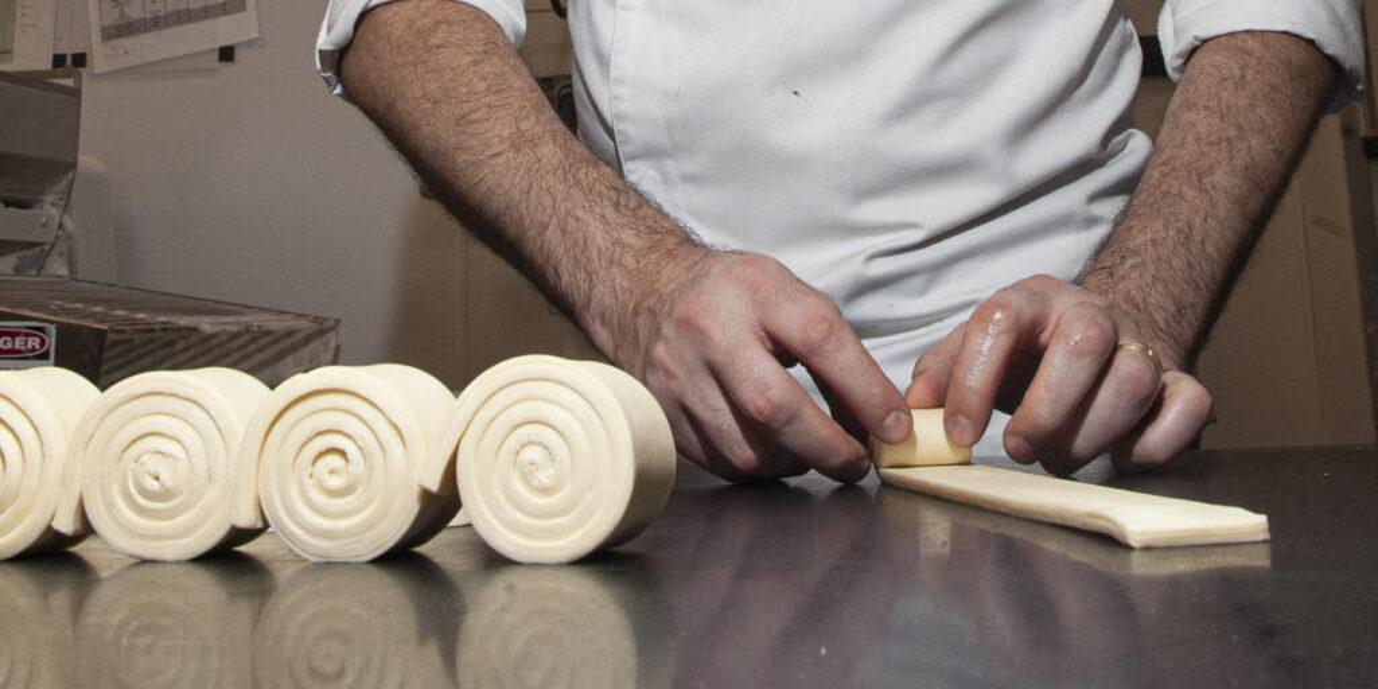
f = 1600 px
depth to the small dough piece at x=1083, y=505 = 74.5 centimeters
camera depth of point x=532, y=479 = 69.7 centimeters
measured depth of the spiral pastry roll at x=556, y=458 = 69.4 centimeters
